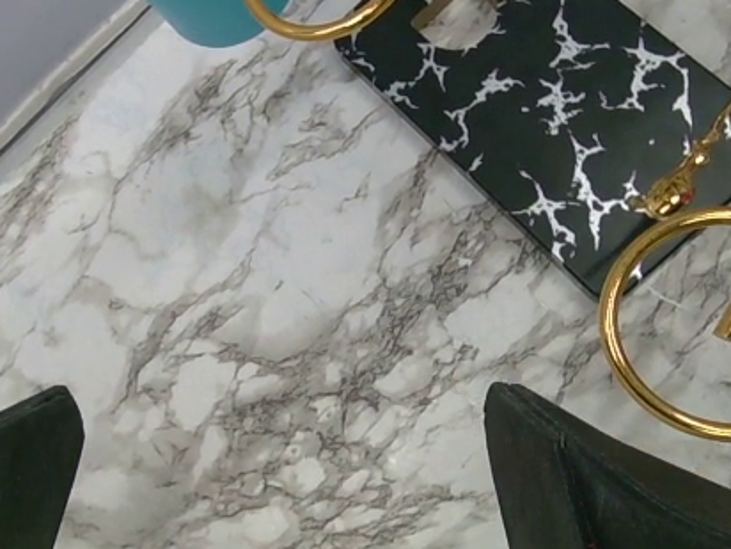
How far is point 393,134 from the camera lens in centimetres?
48.6

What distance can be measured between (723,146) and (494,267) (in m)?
0.15

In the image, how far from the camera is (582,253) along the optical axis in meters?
0.42

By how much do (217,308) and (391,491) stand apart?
0.572 ft

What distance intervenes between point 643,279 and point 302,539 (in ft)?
0.87

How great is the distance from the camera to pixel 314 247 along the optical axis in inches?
18.97

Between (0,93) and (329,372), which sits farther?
(0,93)

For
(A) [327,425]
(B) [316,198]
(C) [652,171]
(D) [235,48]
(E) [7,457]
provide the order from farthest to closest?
(D) [235,48] > (B) [316,198] > (A) [327,425] > (C) [652,171] > (E) [7,457]

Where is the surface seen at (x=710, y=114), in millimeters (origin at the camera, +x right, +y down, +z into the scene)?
(200, -92, 423)

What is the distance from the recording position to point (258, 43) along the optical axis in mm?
525

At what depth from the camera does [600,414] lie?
16.55 inches

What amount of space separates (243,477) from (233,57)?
0.31m

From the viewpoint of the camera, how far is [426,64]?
46.9 cm

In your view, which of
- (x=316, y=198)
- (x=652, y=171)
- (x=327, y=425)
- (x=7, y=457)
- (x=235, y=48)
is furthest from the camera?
(x=235, y=48)

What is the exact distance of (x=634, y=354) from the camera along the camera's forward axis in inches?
16.70

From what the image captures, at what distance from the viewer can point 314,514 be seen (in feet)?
1.46

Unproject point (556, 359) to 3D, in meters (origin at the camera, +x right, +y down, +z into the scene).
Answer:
(0.116, 0.053, 0.432)

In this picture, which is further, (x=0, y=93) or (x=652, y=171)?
(x=0, y=93)

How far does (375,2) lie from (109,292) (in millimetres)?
381

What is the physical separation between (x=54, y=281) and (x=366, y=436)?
10.76 inches

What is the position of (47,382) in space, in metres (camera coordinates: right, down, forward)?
(-0.243, 0.082, 0.508)

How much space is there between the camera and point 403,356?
45.3cm

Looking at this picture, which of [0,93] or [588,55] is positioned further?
[0,93]
